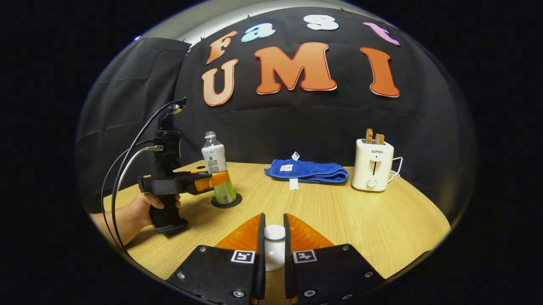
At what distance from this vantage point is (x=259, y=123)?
0.650 m

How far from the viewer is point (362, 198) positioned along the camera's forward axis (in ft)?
1.011

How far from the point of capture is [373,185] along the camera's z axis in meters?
0.311

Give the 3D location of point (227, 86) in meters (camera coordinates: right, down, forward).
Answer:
(-0.258, -0.452, 0.639)

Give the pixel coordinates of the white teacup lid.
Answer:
(275, 237)

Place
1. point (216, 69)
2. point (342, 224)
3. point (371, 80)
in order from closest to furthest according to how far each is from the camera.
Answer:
point (342, 224) → point (371, 80) → point (216, 69)

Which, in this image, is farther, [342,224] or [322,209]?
[322,209]

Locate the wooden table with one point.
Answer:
(382, 220)

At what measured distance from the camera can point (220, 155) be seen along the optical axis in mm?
300

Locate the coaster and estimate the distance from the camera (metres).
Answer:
(235,202), 0.355 metres

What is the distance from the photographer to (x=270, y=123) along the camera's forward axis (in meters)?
0.630

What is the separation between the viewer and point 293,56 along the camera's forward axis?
1.519ft

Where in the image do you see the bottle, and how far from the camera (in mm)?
(217, 169), 298 mm

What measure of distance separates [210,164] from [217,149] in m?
0.046

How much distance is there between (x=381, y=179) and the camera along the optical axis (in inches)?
11.88

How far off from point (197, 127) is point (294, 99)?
680 mm

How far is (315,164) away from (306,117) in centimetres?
23.7

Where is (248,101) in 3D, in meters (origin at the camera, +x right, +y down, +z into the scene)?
(-0.124, -0.319, 0.627)

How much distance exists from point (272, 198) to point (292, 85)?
0.525 metres

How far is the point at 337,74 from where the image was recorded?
1.391ft

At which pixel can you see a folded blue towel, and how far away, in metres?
(307, 170), 0.514 metres

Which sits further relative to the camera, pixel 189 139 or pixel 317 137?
pixel 189 139

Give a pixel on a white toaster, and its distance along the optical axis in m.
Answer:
(373, 165), 0.313 m
